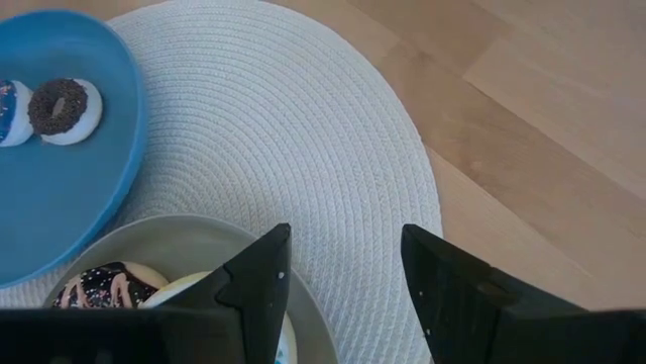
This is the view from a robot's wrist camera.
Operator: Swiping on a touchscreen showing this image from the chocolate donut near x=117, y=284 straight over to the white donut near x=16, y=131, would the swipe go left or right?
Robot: left
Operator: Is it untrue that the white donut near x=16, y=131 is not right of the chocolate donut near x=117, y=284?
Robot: no
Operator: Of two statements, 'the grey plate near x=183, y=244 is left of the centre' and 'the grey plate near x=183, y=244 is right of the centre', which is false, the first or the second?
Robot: the second
